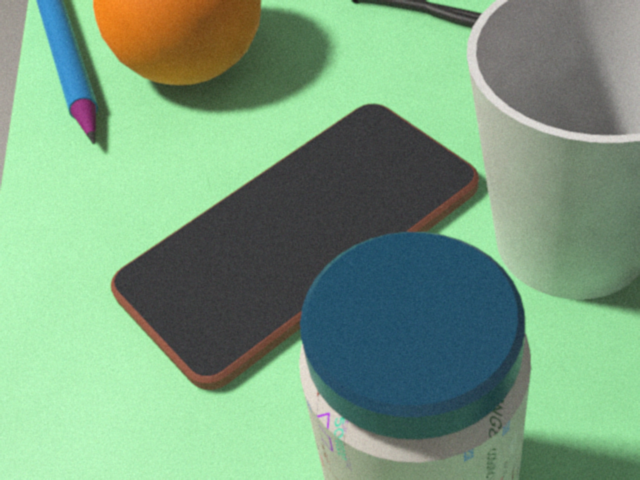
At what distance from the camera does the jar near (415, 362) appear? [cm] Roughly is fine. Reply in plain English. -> Around 23 cm.
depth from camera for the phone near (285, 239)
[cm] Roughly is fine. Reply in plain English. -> The depth is 39 cm.
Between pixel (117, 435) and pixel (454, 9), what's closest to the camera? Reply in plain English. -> It's pixel (117, 435).
